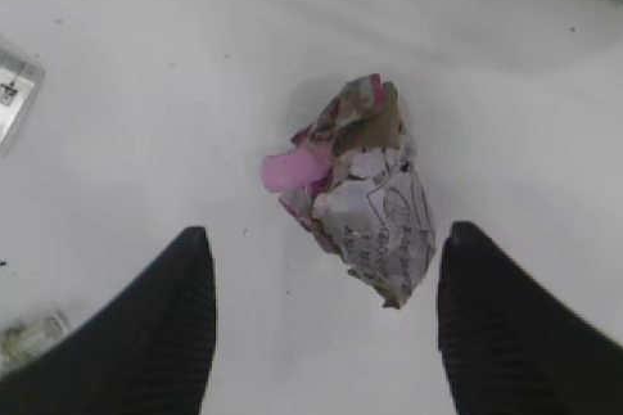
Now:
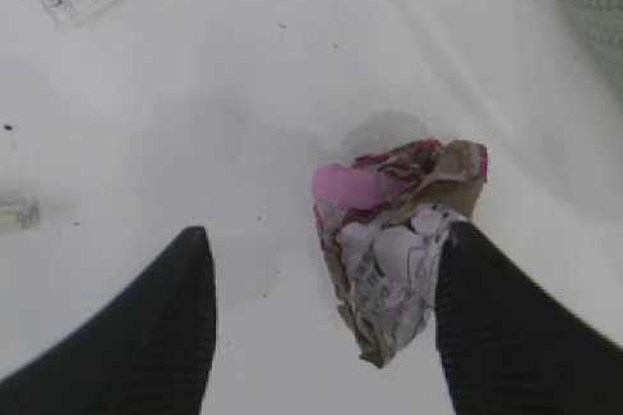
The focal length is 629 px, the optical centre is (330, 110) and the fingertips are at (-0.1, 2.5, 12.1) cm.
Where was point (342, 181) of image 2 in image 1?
[283, 167]
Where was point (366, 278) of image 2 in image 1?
[359, 235]
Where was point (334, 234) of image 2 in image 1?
[309, 212]
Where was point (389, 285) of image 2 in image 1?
[384, 231]
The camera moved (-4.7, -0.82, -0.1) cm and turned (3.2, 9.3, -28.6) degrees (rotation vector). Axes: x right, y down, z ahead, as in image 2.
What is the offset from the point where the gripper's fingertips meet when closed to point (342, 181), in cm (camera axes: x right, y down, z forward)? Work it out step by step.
In image 1: (283, 167)
Lens distortion: small
Corrected for the turn = (283, 167) rotated by (-3.2, -9.3, 28.6) degrees = (150, 147)
Disparity in x = 150 − 342 = -192 px
Pixels from centre = 150 − 330 = -180 px
Depth = (focal length × move right − pixels from centre × move ahead) / disparity = (629 × (-4.7) − (-180) × (-0.1)) / (-192) = (-2956.3 − 18) / (-192) = -2974.3 / (-192) = 15.5 cm
Right of the camera = (x − centre x) × depth / focal length = (342 − 330) × 15.5 / 629 = 0.3 cm
Down from the camera = (y − centre y) × depth / focal length = (181 − 110) × 15.5 / 629 = 1.7 cm
Offset = (right, down, depth) − fingertips = (0.3, 1.7, 15.5) − (-0.1, 2.5, 12.1) = (0.4, -0.8, 3.4) cm
Would the fingertips close on that exact spot? no
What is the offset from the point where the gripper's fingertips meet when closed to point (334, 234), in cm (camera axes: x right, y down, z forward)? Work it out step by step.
In image 1: (309, 212)
Lens distortion: small
Corrected for the turn = (309, 212) rotated by (-3.2, -9.3, 28.6) degrees = (152, 201)
Disparity in x = 152 − 334 = -182 px
Pixels from centre = 152 − 330 = -178 px
Depth = (focal length × move right − pixels from centre × move ahead) / disparity = (629 × (-4.7) − (-178) × (-0.1)) / (-182) = (-2956.3 − 17.8) / (-182) = -2974.1 / (-182) = 16.3 cm
Right of the camera = (x − centre x) × depth / focal length = (334 − 330) × 16.3 / 629 = 0.1 cm
Down from the camera = (y − centre y) × depth / focal length = (234 − 110) × 16.3 / 629 = 3.2 cm
Offset = (right, down, depth) − fingertips = (0.1, 3.2, 16.3) − (-0.1, 2.5, 12.1) = (0.2, 0.7, 4.2) cm
Would the fingertips close on that exact spot? no
